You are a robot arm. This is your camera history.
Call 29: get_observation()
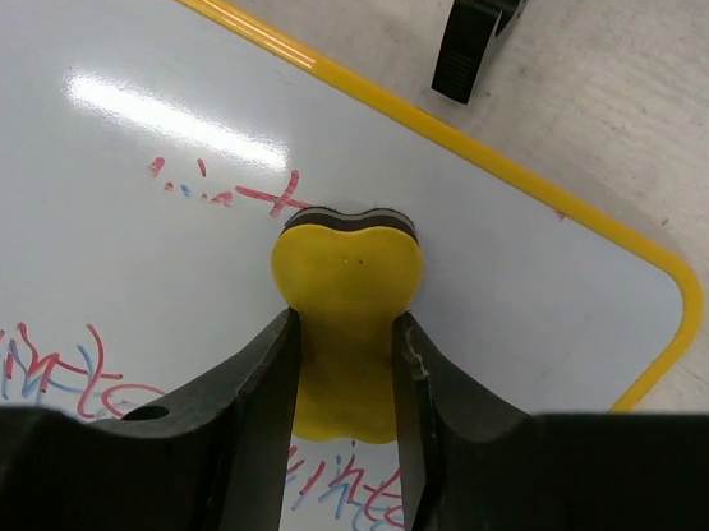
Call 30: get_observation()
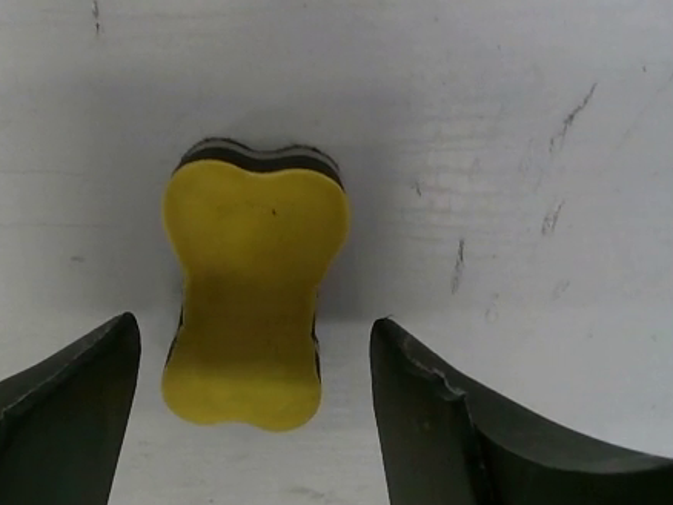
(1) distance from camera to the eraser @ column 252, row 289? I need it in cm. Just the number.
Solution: 14
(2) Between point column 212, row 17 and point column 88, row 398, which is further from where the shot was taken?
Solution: point column 212, row 17
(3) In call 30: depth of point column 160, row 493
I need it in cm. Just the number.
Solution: 20
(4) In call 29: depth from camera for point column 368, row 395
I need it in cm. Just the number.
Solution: 15
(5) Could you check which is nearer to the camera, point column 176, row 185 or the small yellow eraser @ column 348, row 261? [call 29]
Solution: small yellow eraser @ column 348, row 261
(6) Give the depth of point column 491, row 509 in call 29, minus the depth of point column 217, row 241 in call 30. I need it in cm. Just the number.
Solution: -9
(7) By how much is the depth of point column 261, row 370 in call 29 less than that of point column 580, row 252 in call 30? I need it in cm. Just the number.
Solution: 7
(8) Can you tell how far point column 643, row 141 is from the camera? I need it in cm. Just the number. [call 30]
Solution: 15
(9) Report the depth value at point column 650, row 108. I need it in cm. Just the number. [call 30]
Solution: 15
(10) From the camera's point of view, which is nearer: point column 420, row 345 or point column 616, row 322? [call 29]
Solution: point column 420, row 345
